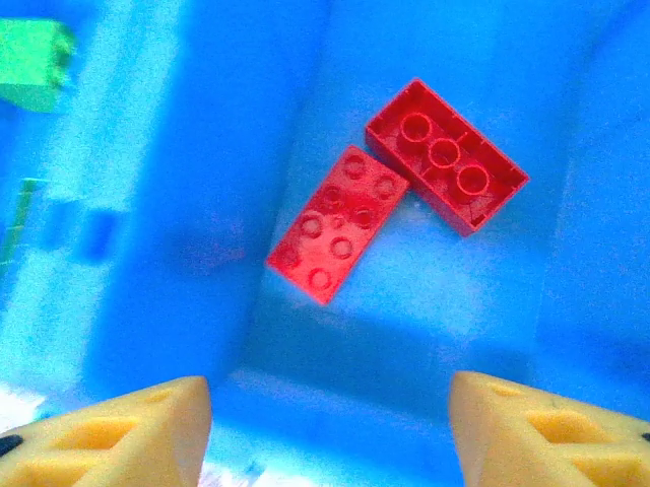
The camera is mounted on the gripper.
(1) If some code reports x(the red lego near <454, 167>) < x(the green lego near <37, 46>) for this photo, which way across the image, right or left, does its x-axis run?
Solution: Left.
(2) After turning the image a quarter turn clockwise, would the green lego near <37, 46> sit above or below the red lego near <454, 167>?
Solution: Above.
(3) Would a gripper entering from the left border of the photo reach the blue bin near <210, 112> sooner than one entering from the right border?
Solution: Yes.
